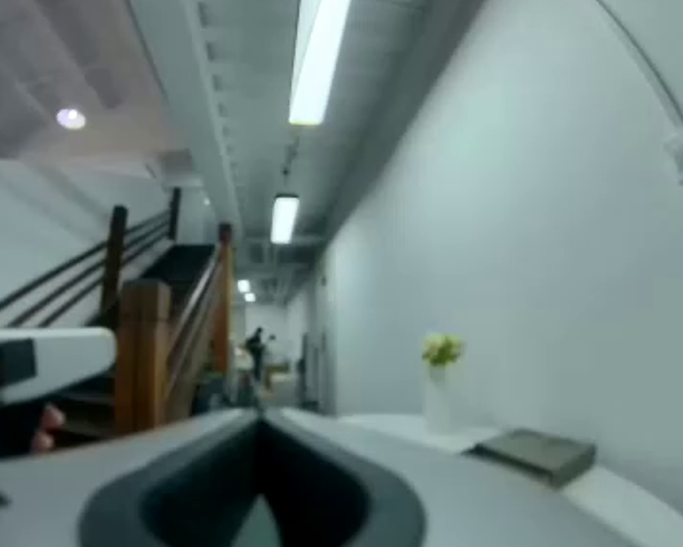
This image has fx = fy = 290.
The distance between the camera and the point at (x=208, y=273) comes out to 210 cm.
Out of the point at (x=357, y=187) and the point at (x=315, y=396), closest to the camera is the point at (x=357, y=187).
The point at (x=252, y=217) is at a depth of 362 cm.
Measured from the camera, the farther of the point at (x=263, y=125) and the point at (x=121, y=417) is the point at (x=263, y=125).
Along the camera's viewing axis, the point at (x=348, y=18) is 123 cm out.
